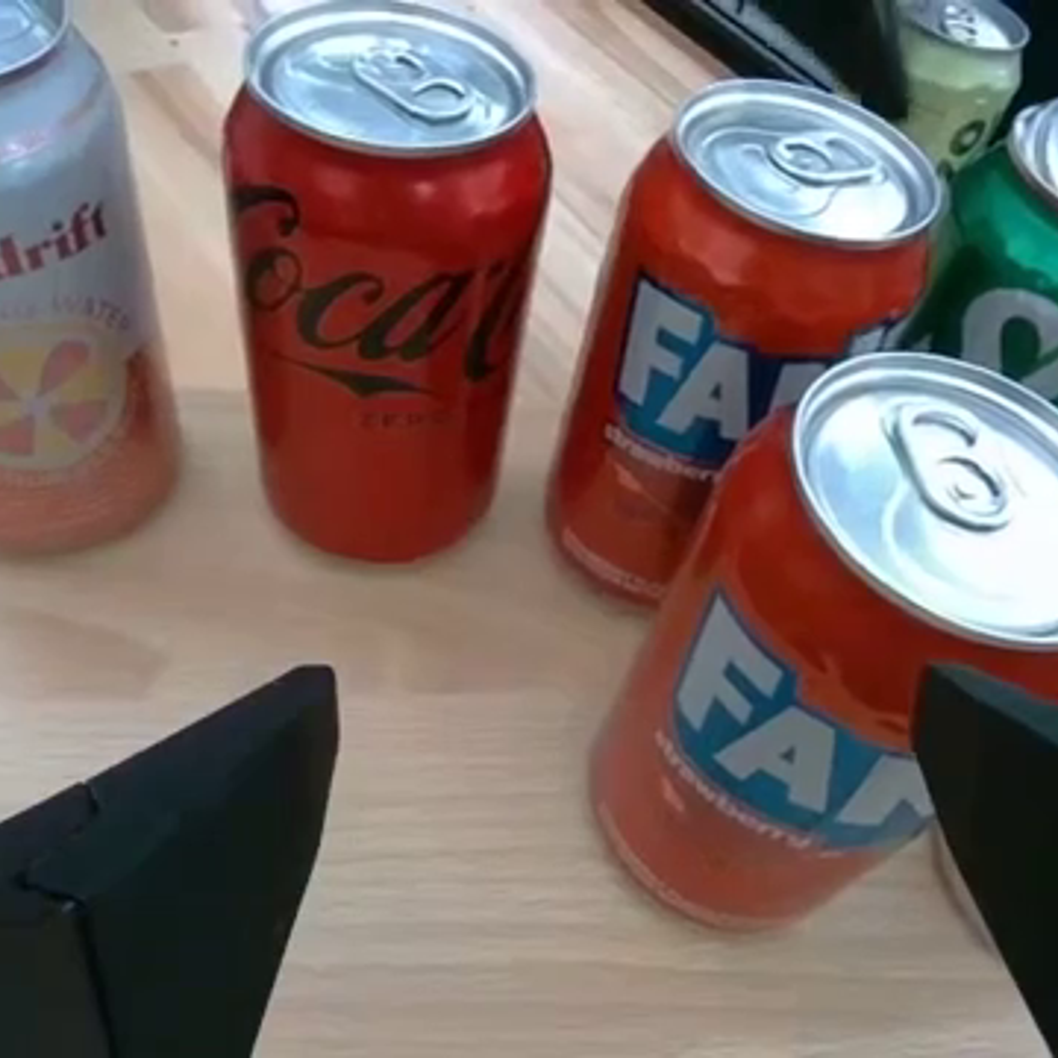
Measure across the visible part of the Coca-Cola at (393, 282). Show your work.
Real size ≈ 5.8 cm
Edge pixels: (239, 282), (530, 282)
Size in pixels = 530 - 239 = 291 px
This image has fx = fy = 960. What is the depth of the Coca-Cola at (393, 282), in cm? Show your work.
Depth = focal length × real size / size in pixels = 960 × 5.8 / 291 = 19.1 cm
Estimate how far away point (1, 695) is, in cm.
21.8
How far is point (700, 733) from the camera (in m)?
0.162
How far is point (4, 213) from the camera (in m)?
0.167
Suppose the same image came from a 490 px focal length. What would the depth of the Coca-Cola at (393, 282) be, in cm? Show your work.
Depth = focal length × real size / size in pixels = 490 × 5.8 / 291 = 9.8 cm
